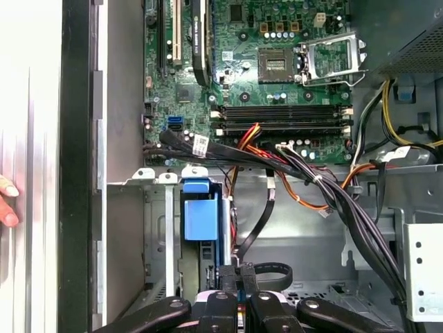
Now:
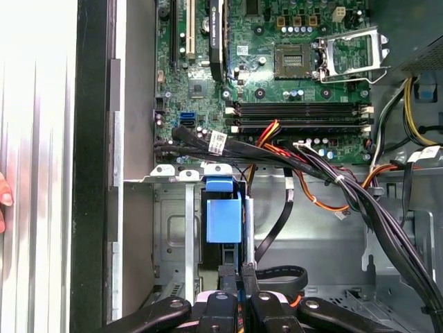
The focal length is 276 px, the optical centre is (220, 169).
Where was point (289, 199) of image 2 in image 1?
[271, 198]
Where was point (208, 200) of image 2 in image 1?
[186, 201]
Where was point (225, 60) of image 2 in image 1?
[208, 66]
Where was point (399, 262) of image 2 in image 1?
[370, 257]
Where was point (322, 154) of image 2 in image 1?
[304, 154]
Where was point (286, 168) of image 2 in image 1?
[268, 169]
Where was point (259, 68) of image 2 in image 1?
[243, 72]
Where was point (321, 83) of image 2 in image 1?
[303, 86]
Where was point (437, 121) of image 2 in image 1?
[416, 122]
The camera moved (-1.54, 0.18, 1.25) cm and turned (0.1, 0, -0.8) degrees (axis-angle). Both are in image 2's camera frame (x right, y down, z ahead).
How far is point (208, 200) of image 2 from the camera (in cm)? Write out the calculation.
In image 1: (186, 201)
Lens distortion: small
Without the rotation = (186, 201) rotated by (-0.1, 0, 0.8) degrees = (186, 201)
Shift in x = 186 - 208 = -22 px
Pixels from centre = 186 - 220 = -34 px
Depth = (focal length * move right - pixels from centre * move ahead) / shift = (276 * (-1.54) - (-34) * 1.25) / (-22) = (-425.04 - (-42.5)) / (-22) = -382.54 / (-22) = 17.4 cm
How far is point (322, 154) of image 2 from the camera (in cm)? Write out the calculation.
In image 1: (304, 154)
Lens distortion: small
Without the rotation = (304, 154) rotated by (-0.1, 0, 0.8) degrees = (304, 156)
Shift in x = 304 - 322 = -18 px
Pixels from centre = 304 - 220 = 84 px
Depth = (focal length * move right - pixels from centre * move ahead) / shift = (276 * (-1.54) - 84 * 1.25) / (-18) = (-425.04 - 105) / (-18) = -530.04 / (-18) = 29.4 cm
